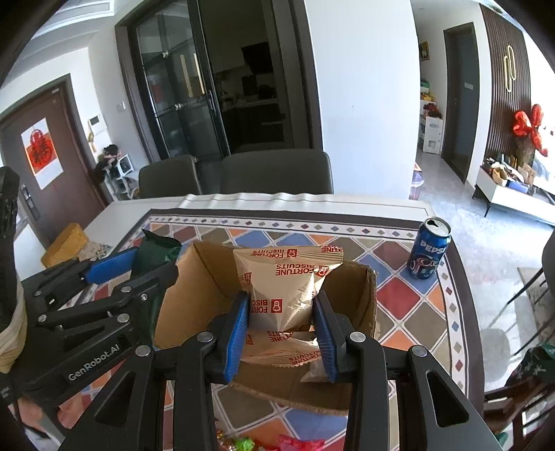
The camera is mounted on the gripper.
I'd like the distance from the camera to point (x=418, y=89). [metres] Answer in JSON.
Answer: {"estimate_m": 0.777}
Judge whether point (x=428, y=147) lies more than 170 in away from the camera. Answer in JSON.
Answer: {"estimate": false}
